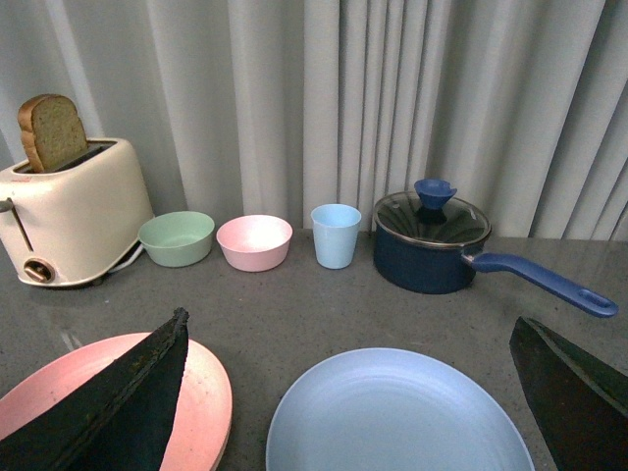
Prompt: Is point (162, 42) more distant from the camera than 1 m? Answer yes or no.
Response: No.

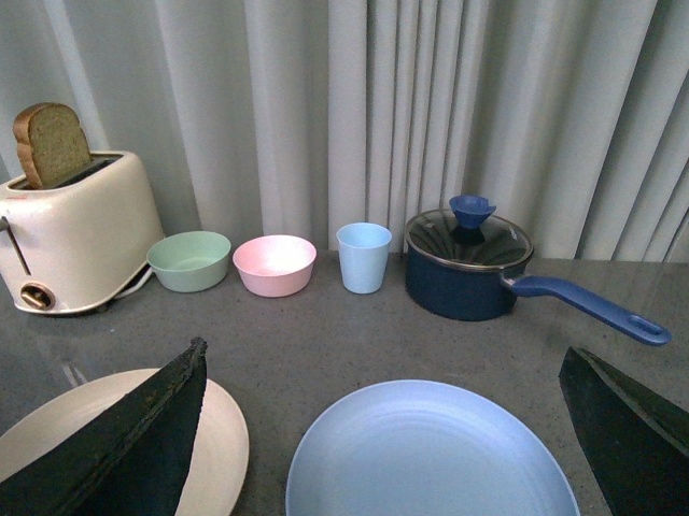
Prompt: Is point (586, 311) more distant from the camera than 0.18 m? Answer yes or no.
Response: Yes.

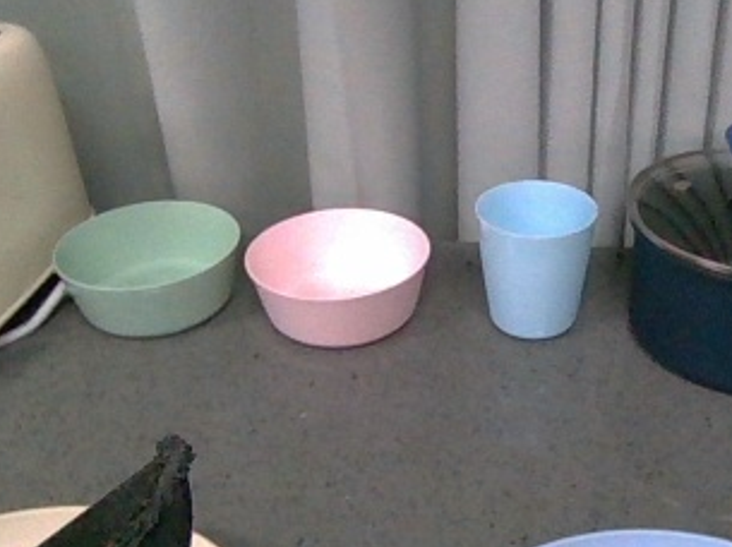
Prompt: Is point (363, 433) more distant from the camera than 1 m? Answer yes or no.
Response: No.

